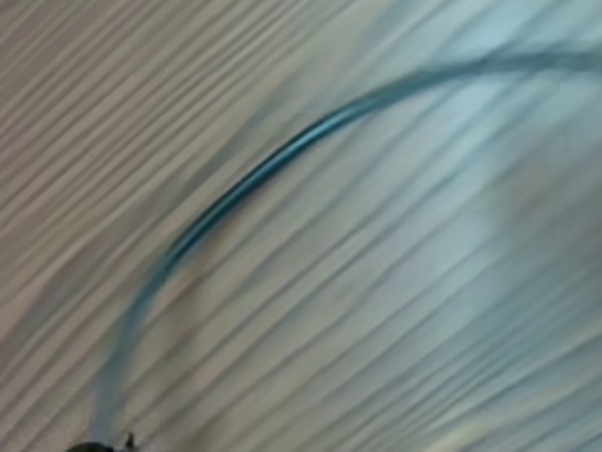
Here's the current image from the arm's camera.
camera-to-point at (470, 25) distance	23.4cm
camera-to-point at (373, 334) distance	26.6cm
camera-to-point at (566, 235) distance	23.5cm
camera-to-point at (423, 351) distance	26.0cm
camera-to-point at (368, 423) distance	27.3cm
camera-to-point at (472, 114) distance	23.9cm
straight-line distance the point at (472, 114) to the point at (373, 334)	8.0cm
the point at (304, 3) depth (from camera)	25.4cm
